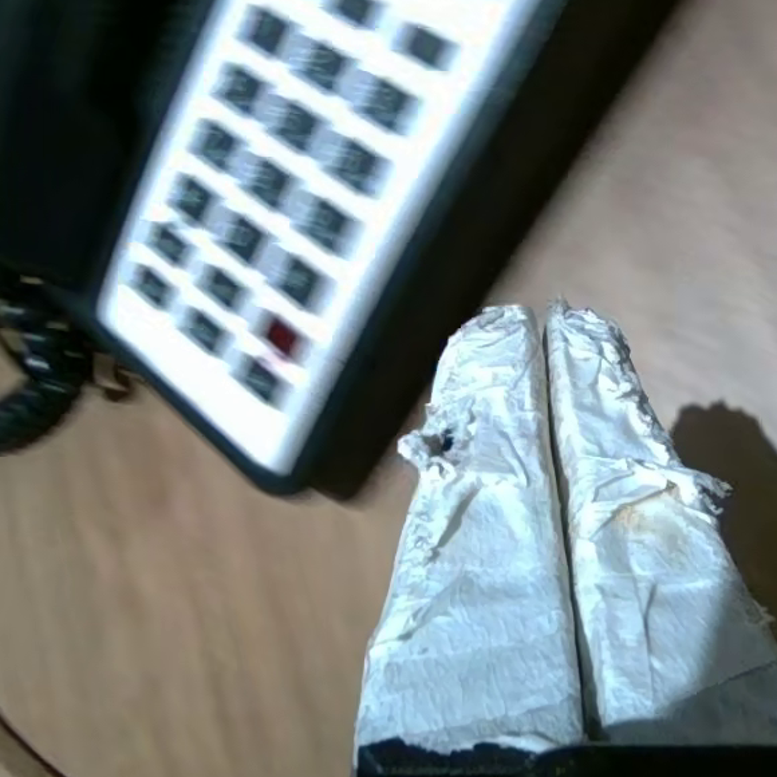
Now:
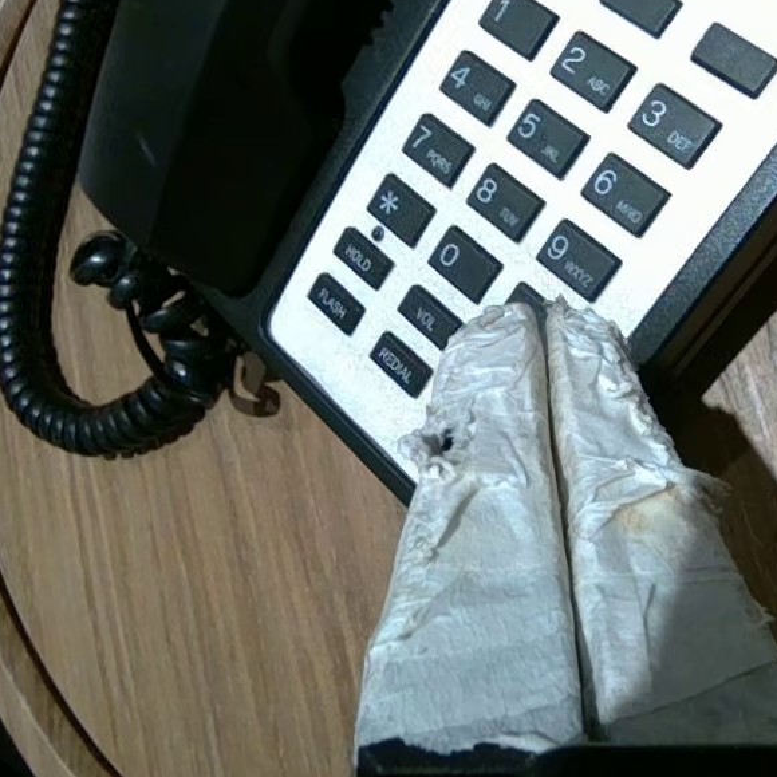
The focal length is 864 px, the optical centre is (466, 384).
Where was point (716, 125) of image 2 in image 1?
[420, 101]
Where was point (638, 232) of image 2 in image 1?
[375, 196]
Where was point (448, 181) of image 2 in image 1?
[222, 171]
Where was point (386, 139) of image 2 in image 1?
[174, 143]
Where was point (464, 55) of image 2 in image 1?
[225, 65]
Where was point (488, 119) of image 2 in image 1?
[249, 116]
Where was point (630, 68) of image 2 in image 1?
[350, 60]
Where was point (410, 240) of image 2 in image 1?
[198, 225]
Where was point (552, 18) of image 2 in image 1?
[288, 27]
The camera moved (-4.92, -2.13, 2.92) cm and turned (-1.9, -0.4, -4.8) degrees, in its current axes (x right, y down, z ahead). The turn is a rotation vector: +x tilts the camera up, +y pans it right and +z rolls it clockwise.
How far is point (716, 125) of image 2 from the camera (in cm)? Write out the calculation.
Match in image 1: (420, 101)
Lens distortion: small
With the camera's turn undone = (420, 101) rotated by (1.9, 0.4, 4.8) degrees = (451, 66)
Shift in x = 451 - 716 = -265 px
Pixels from centre = 451 - 466 = -15 px
Depth = (focal length * move right - pixels from centre * move ahead) / shift = (864 * (-4.92) - (-15) * 2.92) / (-265) = (-4250.88 - (-43.8)) / (-265) = -4207.08 / (-265) = 15.9 cm
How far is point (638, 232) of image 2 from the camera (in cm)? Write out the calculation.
Match in image 1: (375, 196)
Lens distortion: small
With the camera's turn undone = (375, 196) rotated by (1.9, 0.4, 4.8) degrees = (398, 159)
Shift in x = 398 - 638 = -240 px
Pixels from centre = 398 - 466 = -68 px
Depth = (focal length * move right - pixels from centre * move ahead) / shift = (864 * (-4.92) - (-68) * 2.92) / (-240) = (-4250.88 - (-198.56)) / (-240) = -4052.32 / (-240) = 16.9 cm
